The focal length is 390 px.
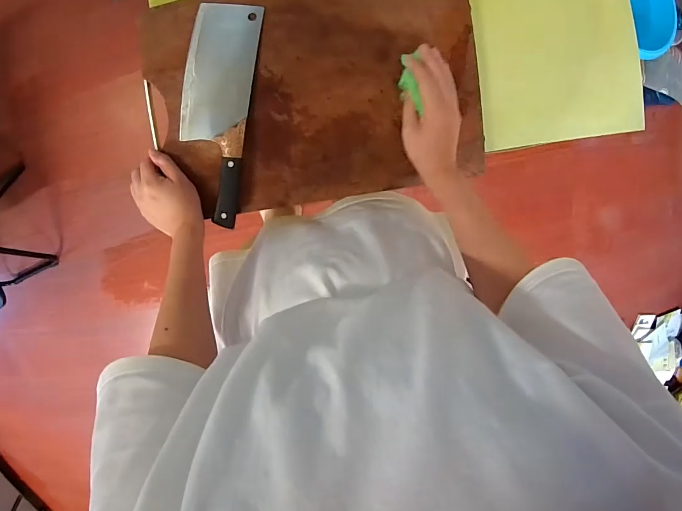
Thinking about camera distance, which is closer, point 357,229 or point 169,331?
point 169,331

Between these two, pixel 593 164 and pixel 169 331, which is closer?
pixel 169 331

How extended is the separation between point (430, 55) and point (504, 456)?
439 mm

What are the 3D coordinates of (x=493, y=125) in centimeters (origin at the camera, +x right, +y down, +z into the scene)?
(22.3, -18.7, 51.7)

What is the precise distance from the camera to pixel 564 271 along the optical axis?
330 millimetres

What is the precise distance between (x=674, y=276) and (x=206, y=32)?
9.033 ft

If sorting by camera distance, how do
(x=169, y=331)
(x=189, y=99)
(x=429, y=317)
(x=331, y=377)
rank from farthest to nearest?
(x=189, y=99), (x=169, y=331), (x=429, y=317), (x=331, y=377)

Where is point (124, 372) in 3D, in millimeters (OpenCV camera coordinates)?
(-203, 114, 317)

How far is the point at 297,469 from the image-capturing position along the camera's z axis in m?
0.20

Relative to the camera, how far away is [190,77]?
42.5cm

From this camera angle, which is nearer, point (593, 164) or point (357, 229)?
point (357, 229)

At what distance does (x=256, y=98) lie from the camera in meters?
0.45

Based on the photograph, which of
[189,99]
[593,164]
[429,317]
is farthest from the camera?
[593,164]

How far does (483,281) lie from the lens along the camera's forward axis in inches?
16.00

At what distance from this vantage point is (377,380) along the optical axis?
255 millimetres

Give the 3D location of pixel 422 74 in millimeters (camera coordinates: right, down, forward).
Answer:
(98, -216, 425)

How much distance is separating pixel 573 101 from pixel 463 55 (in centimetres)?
21.7

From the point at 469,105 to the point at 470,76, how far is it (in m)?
0.04

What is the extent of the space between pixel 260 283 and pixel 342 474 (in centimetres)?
27.5

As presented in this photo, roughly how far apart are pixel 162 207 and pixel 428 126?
341mm

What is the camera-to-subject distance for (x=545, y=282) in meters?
0.33

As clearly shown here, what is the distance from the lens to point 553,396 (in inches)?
8.09

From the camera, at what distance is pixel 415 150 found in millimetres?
451
